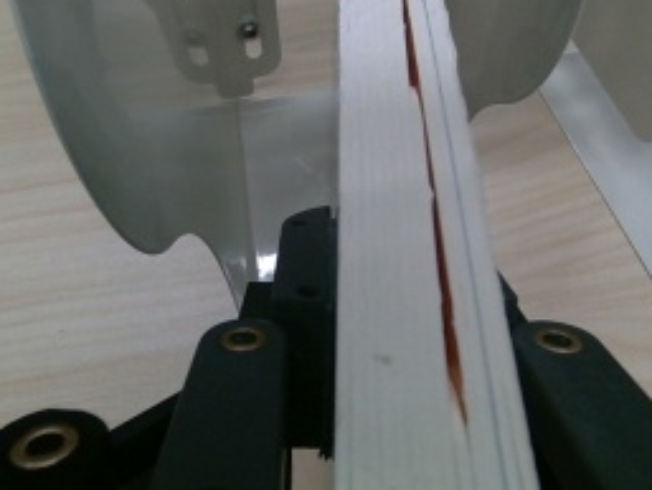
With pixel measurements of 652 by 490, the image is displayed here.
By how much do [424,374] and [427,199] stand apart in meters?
0.027

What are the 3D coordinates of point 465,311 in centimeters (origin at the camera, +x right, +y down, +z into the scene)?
(1.8, 0.8, 7.1)

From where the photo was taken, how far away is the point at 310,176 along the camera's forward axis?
0.230 m

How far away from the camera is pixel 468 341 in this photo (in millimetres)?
69

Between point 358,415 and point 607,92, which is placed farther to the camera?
point 607,92

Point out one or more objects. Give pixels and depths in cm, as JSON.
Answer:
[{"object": "book", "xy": [409, 239], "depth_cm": 7.7}]

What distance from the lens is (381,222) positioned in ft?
0.258

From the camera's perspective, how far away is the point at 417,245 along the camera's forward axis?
0.077 metres

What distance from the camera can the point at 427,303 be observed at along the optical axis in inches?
2.81

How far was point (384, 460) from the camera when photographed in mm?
59

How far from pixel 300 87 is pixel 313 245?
0.168m

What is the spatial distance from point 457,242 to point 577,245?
159 millimetres

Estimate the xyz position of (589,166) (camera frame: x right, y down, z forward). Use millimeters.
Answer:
(111, -33, 231)

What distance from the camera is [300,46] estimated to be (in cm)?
26.4

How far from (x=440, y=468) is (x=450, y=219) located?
0.035 m

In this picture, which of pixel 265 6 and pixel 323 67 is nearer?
pixel 265 6

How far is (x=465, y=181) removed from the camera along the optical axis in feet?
0.275

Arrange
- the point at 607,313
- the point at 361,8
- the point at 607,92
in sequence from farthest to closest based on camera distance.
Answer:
the point at 607,92, the point at 607,313, the point at 361,8
